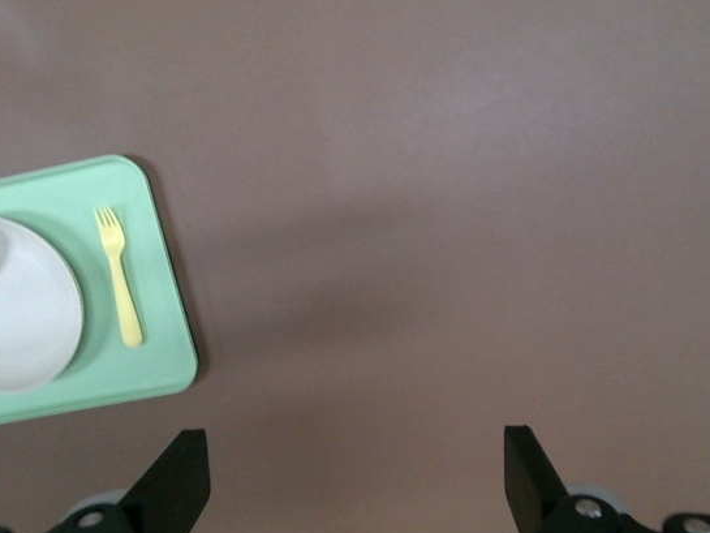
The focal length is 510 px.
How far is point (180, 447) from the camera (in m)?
0.134
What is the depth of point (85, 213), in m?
0.537
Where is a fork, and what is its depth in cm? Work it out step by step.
Pixel: (113, 239)
Edges: (105, 207), (136, 346)
Apparent size = √((136 − 105)² + (346 − 207)²) = 142 px
True size ≈ 15.5 cm
Depth = focal length × true size / apparent size = 510 × 15.5 / 142 = 55.7 cm
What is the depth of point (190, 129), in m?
0.519
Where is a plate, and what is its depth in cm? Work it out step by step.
Pixel: (26, 321)
Edges: (26, 228), (26, 390)
Apparent size = 390 − 228 = 162 px
True size ≈ 18.3 cm
Depth = focal length × true size / apparent size = 510 × 18.3 / 162 = 57.6 cm
